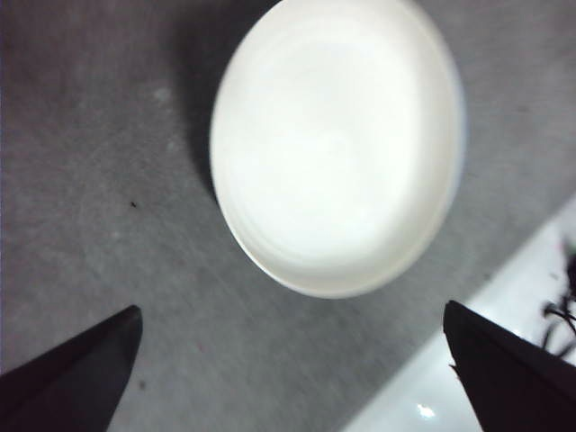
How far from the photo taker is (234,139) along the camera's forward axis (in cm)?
26.0

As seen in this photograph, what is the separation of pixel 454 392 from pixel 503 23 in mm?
344

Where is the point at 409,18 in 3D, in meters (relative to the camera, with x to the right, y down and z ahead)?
(0.080, -0.139, 0.288)

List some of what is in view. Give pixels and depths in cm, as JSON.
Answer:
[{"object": "white plate", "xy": [337, 145], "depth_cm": 29.6}]

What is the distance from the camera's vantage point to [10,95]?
0.717ft

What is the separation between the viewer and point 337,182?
301 millimetres

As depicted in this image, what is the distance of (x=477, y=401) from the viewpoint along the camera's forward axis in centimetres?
10.3

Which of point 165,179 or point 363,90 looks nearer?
point 165,179

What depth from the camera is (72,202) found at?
0.238m

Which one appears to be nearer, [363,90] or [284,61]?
[284,61]

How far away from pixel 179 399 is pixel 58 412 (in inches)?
8.64

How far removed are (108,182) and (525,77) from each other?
1.195ft

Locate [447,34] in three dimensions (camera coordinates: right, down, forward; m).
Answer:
(0.124, -0.148, 0.334)

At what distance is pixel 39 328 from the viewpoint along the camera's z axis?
24.3cm

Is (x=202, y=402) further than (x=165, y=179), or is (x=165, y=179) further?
(x=202, y=402)

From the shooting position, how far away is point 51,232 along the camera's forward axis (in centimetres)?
23.7

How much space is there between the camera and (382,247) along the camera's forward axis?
320mm

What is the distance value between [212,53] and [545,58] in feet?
1.034
